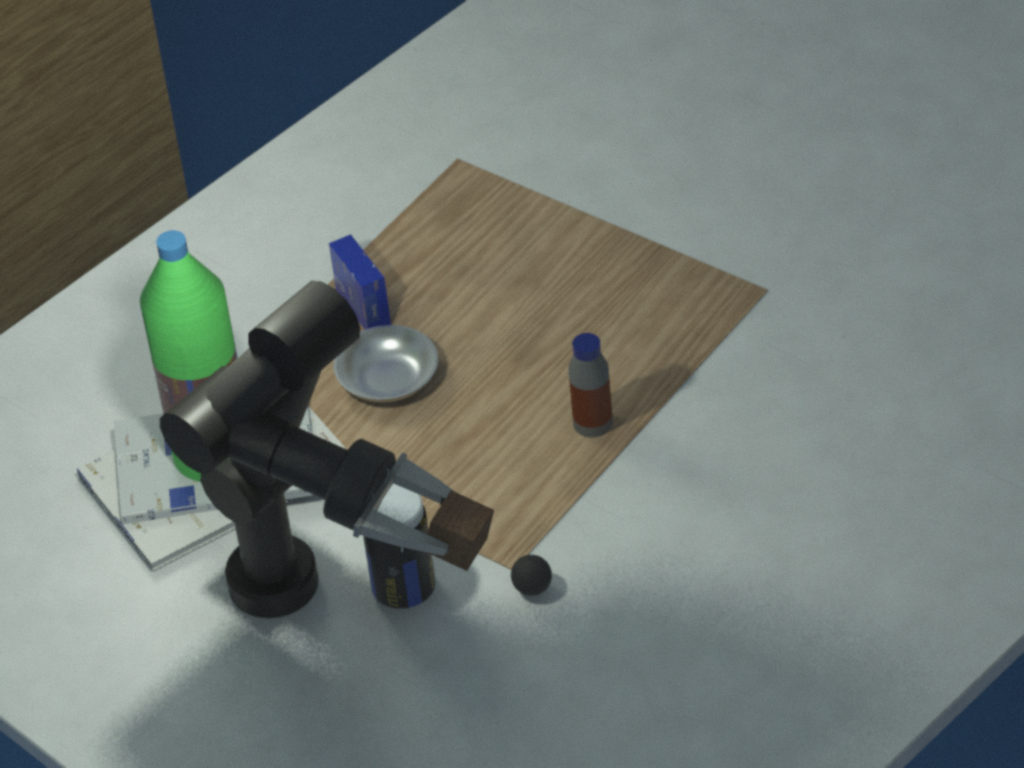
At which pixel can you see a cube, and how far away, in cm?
(461, 528), 310.2 cm

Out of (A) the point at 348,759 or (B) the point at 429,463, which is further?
(B) the point at 429,463

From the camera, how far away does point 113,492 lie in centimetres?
356.1

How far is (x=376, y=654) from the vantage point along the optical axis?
3.393 meters

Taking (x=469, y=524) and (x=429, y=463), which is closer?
(x=469, y=524)

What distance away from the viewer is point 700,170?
3.874m

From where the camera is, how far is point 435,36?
4083mm

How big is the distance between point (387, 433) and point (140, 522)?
0.940 ft

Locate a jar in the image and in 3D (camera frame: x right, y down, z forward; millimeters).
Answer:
[397,565], at (-116, 184, 3378)

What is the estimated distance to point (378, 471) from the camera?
3110 millimetres

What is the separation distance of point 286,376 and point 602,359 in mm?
528

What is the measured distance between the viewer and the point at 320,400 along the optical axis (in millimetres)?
3652

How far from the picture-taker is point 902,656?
333.9 centimetres

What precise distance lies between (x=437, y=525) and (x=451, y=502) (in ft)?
0.103

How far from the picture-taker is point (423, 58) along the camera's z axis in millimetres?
4055

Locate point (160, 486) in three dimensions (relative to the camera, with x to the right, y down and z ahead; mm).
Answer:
(-374, 109, 3546)

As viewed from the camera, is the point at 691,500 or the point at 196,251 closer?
the point at 691,500

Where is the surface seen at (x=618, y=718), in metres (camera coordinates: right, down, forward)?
(0.106, 0.332, 3.311)

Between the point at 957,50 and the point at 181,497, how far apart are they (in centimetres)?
112.3
